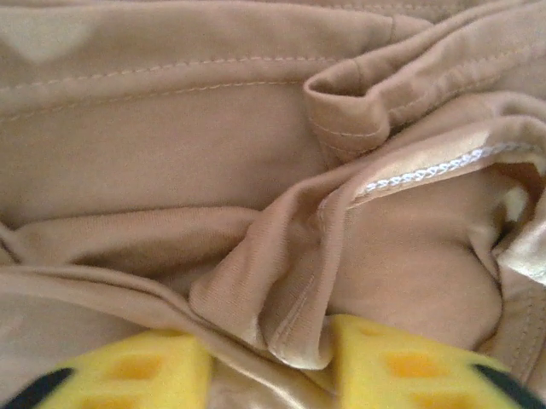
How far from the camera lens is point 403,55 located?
85 mm

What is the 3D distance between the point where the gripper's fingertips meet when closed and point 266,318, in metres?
0.016

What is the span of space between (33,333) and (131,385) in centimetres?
4.4

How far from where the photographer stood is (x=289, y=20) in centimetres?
8.0

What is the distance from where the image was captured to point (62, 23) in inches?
2.66

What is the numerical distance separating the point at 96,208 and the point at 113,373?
0.129 ft

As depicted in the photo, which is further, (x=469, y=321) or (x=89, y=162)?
(x=469, y=321)

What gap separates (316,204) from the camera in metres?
0.080

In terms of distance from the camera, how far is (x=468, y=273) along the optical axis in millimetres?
106

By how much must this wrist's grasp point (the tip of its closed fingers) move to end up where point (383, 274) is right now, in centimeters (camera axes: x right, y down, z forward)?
(3.3, -1.5, 0.4)

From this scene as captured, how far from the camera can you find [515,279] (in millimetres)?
105

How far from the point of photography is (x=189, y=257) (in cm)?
8.7

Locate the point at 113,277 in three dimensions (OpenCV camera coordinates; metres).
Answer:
(-0.035, 0.016, 0.075)

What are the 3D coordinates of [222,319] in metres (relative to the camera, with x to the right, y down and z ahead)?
(-0.010, 0.026, 0.075)

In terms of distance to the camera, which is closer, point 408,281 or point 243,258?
point 243,258

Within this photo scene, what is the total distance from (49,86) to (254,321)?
69mm

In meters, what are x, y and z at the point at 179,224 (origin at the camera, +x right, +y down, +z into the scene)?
(-0.022, 0.005, 0.084)

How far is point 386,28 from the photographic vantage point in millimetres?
87

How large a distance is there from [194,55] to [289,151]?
3.4 centimetres

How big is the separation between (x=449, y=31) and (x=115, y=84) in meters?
0.086

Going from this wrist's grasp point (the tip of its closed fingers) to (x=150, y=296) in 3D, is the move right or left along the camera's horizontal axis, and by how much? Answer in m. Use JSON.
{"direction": "left", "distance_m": 0.028}

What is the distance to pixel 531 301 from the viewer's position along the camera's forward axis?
0.356 ft
